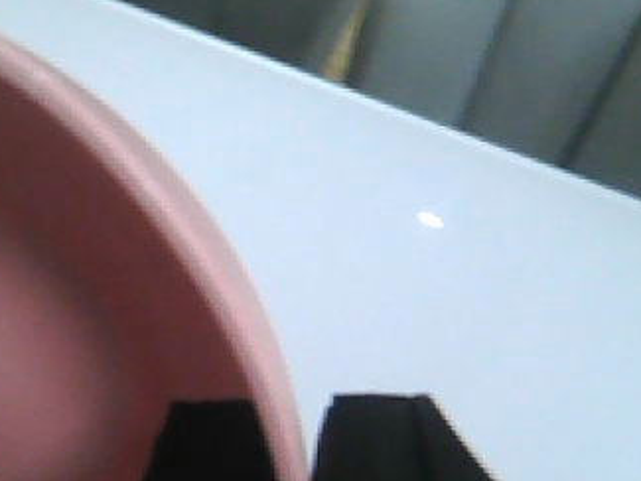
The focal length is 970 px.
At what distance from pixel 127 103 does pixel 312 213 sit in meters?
0.14

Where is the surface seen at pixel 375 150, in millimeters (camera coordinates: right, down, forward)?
(38, -61, 661)

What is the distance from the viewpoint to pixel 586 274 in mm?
624

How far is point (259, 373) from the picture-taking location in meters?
0.10

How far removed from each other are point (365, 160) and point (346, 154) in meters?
0.01

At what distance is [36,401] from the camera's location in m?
0.15

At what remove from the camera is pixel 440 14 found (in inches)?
34.25

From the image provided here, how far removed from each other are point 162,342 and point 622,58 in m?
0.87

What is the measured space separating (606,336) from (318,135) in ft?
0.74

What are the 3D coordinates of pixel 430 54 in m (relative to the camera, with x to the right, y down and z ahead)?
(0.101, -0.171, 0.888)

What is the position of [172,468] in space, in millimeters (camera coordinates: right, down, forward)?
(-16, 24, 103)

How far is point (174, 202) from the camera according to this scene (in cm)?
10.6

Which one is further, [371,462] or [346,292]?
[346,292]

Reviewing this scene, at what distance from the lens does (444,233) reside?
61.6 cm

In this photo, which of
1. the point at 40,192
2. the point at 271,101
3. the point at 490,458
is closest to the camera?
the point at 40,192

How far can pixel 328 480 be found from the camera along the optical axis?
101 mm

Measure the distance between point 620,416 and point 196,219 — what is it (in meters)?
0.48

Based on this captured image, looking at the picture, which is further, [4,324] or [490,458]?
[490,458]

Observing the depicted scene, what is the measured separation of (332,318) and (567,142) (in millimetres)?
516

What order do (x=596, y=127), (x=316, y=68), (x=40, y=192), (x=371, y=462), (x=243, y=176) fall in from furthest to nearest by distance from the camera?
(x=596, y=127) > (x=316, y=68) > (x=243, y=176) > (x=40, y=192) > (x=371, y=462)

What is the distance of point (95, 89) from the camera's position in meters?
0.63

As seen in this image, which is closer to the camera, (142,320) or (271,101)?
(142,320)

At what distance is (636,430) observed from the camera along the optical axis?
1.763 feet
